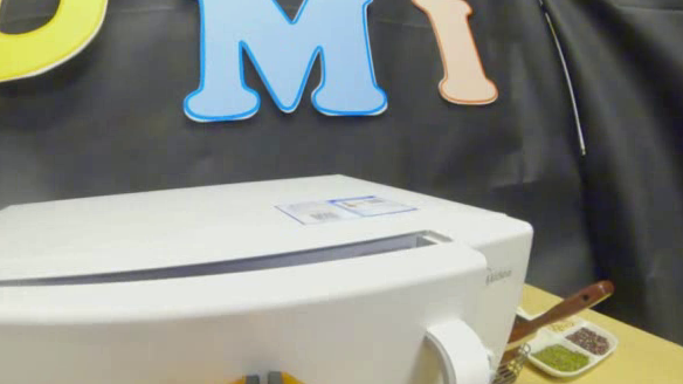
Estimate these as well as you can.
<question>Along the viewing direction, how far away is the point at (138, 166), in millimeters?</question>
<answer>477 mm</answer>
<question>What is the distance between the camera and the point at (132, 260), in millimeters?</question>
<answer>158 mm</answer>
<question>The point at (505, 319): less than 500 mm from camera? True or false?</question>
<answer>true</answer>
